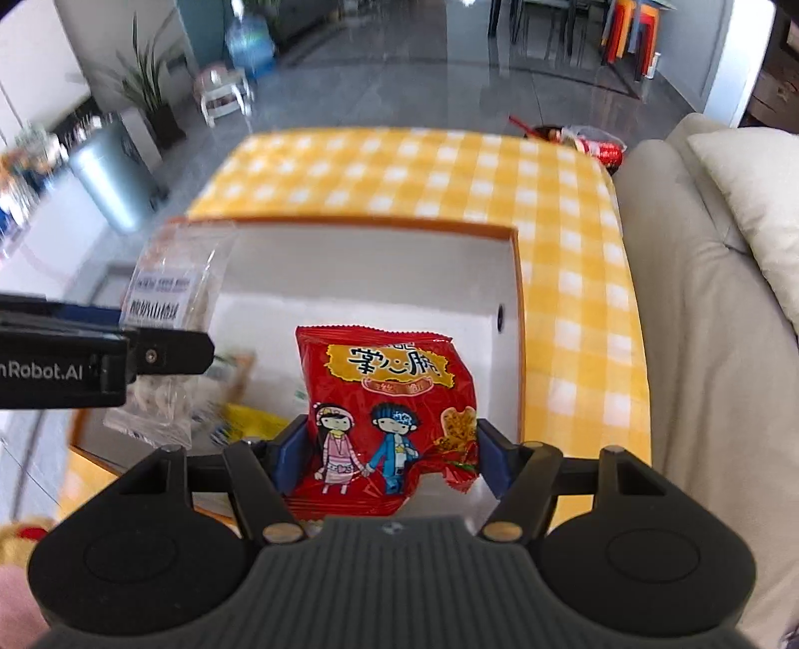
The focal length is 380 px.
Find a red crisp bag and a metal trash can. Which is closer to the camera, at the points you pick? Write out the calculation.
Red crisp bag: pixel (385, 400), depth ≈ 13.9 cm
Metal trash can: pixel (113, 174), depth ≈ 91.9 cm
Depths: 13.9 < 91.9
Closer to the camera: red crisp bag
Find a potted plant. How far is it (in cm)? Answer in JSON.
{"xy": [150, 95], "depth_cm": 118.2}
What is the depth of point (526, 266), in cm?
36.5
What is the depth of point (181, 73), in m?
1.500
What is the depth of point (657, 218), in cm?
49.5
